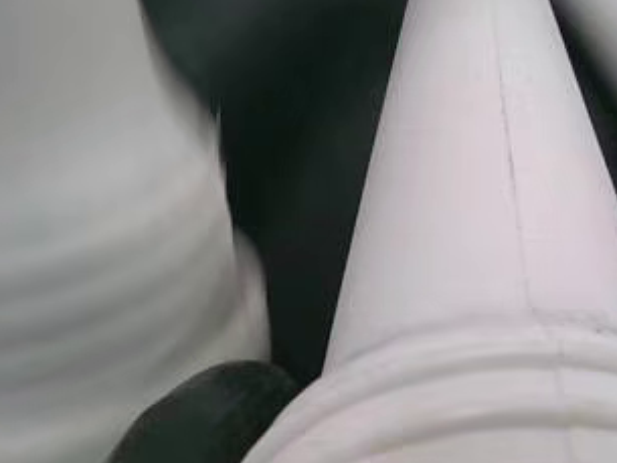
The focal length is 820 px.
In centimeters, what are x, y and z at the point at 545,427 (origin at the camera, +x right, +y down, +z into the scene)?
(1.7, 1.4, 5.7)

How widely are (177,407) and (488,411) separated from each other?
0.03 meters

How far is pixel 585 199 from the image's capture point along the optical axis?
0.286 ft

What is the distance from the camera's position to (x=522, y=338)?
6.2 cm

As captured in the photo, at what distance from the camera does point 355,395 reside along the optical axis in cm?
6.3

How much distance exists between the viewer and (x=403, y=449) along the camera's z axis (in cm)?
5.9

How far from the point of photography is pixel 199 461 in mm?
69

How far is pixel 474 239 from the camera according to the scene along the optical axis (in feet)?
0.26

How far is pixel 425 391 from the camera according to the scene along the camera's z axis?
0.06m

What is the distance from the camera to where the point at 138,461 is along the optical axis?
0.229 ft

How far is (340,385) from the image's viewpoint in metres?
0.06

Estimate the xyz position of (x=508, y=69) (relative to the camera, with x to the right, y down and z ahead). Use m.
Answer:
(0.027, -0.022, 0.110)

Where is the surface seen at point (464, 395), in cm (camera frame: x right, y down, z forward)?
(1.2, 1.2, 5.9)
